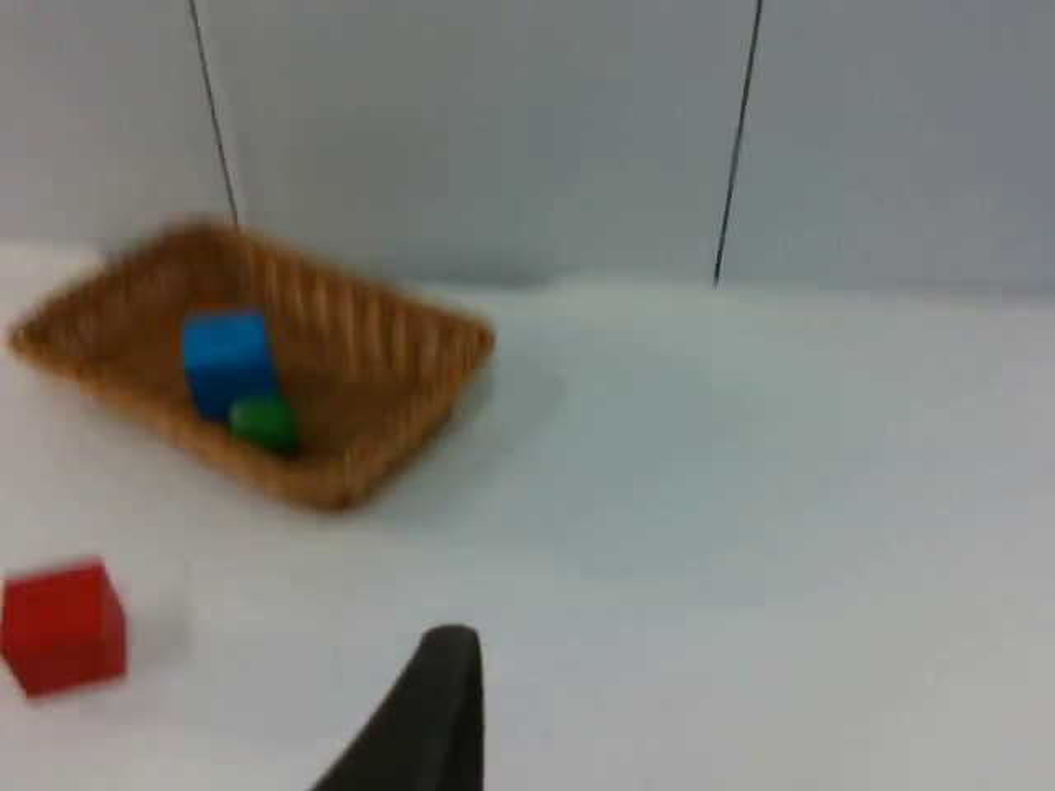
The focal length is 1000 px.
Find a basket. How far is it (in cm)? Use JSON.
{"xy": [379, 355], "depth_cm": 72.0}
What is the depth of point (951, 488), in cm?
64.0
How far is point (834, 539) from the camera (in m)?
0.602
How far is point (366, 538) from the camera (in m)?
0.597
